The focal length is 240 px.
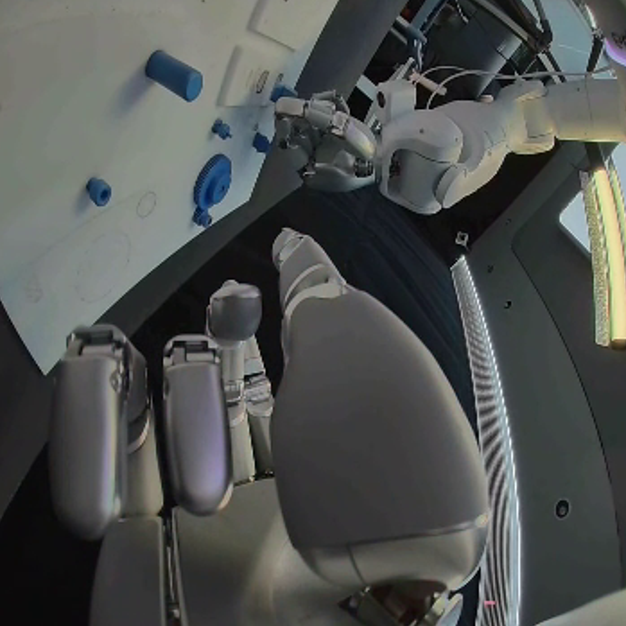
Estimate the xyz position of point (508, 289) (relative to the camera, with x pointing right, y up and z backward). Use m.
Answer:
(2.071, 0.231, -2.096)

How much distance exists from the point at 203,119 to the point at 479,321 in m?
2.81

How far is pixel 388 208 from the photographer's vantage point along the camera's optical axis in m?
2.27

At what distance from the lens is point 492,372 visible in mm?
1867

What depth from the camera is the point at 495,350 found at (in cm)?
194.2

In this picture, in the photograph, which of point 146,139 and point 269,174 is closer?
point 146,139

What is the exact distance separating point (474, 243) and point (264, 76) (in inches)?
139.37

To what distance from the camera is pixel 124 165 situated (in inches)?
5.44

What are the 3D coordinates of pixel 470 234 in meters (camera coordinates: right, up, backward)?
(2.134, 0.877, -2.844)

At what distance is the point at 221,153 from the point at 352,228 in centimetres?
140.2

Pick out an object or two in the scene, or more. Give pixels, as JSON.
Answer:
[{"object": "striped band", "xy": [497, 472]}, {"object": "dark floor", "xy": [560, 479]}, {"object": "long yellowish strip light", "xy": [610, 248]}]

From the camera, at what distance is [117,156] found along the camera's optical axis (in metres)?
0.13

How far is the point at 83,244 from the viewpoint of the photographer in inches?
5.27

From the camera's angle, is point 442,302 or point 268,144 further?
point 442,302

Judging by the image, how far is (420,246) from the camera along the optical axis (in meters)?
2.47

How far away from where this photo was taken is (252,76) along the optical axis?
207 millimetres

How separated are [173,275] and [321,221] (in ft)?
3.75

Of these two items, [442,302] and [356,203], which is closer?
[356,203]
